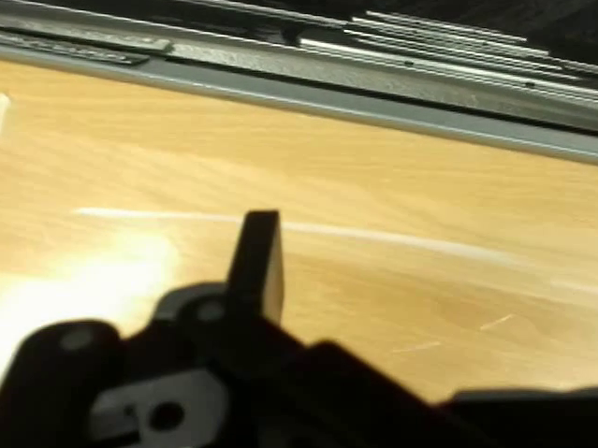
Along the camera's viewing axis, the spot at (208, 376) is 0.105 m out.
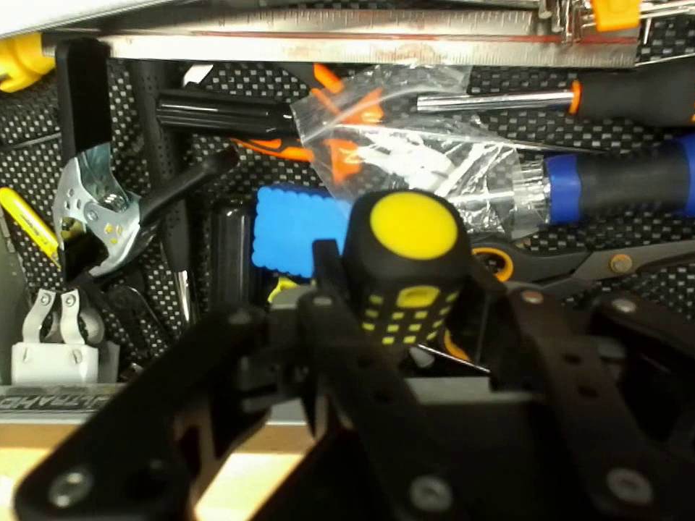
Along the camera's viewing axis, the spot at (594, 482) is 0.072 m out.
